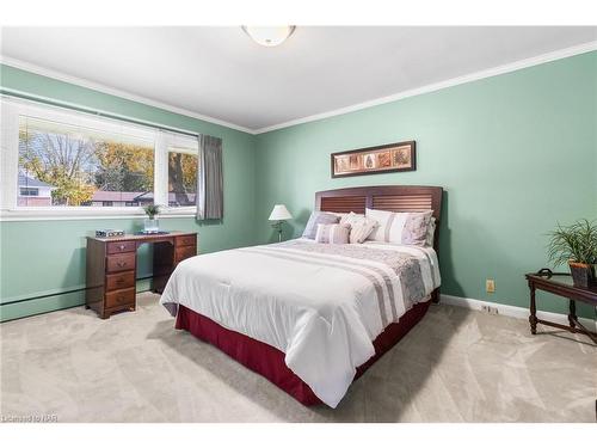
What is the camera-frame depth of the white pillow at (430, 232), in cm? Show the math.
Edge pixels: (433, 216), (429, 246)
Actual size across the line of sight ≈ 32.5 cm
Size in the image = √((433 − 429)² + (246 − 216)²) = 30 px
Focal length ≈ 270 px
Distance = focal length × actual size / size in the image = 270 × 32.5 / 30 = 292.5 cm
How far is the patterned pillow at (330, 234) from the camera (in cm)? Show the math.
Edge pixels: (315, 232), (349, 234)
Actual size across the line of sight ≈ 37.3 cm
Size in the image = √((349 − 315)² + (234 − 232)²) = 34 px
Distance = focal length × actual size / size in the image = 270 × 37.3 / 34 = 296.2 cm
